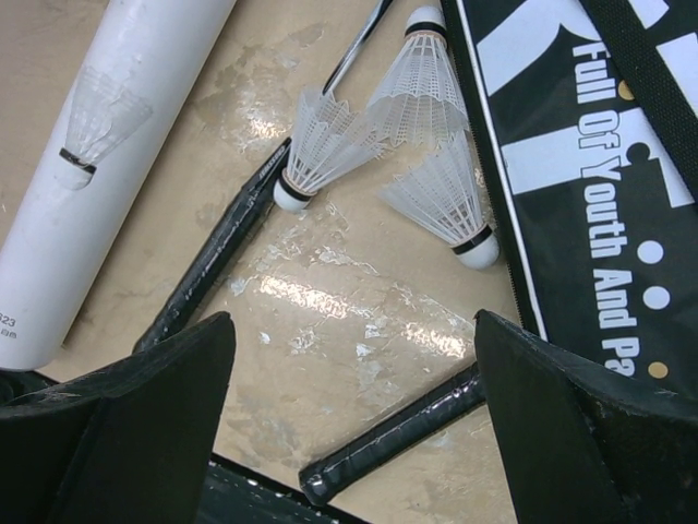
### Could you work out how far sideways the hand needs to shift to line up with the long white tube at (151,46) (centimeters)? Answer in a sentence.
The side-to-side move that centers the gripper on the long white tube at (151,46) is 13.3 cm to the left.

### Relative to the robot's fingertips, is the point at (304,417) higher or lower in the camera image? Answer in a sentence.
In the camera image, the point at (304,417) appears lower than the robot's fingertips.

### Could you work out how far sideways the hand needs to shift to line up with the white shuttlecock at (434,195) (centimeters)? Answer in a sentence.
The side-to-side move that centers the gripper on the white shuttlecock at (434,195) is 4.3 cm to the right.

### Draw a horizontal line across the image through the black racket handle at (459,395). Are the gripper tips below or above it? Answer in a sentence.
The gripper tips appear above the black racket handle at (459,395) in the image.

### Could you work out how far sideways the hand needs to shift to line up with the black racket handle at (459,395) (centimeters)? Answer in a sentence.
The side-to-side move that centers the gripper on the black racket handle at (459,395) is 6.4 cm to the right.

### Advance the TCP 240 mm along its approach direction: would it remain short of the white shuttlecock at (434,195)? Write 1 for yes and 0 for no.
0

